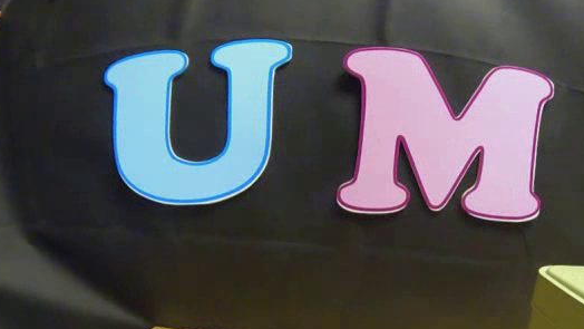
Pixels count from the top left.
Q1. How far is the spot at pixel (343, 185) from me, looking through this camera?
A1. ~57.7 centimetres

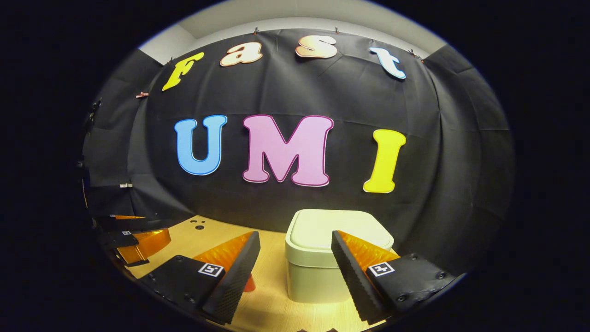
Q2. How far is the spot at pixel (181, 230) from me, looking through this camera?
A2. ~46.5 centimetres

